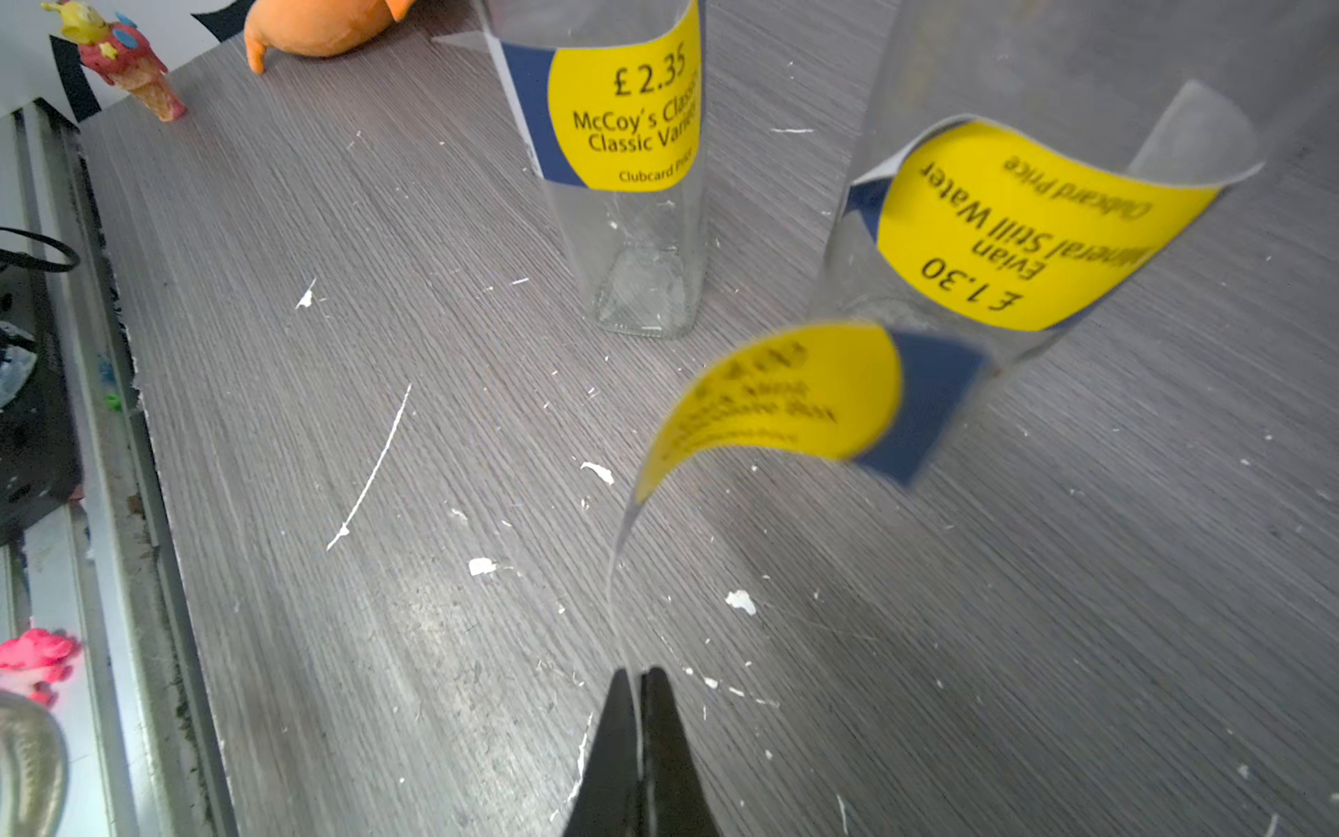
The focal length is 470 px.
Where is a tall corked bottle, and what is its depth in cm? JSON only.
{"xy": [597, 62], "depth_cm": 11.6}
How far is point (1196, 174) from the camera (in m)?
0.07
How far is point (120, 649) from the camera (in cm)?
19.9
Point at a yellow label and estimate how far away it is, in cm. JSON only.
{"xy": [625, 94], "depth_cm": 12.2}
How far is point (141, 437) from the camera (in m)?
0.24
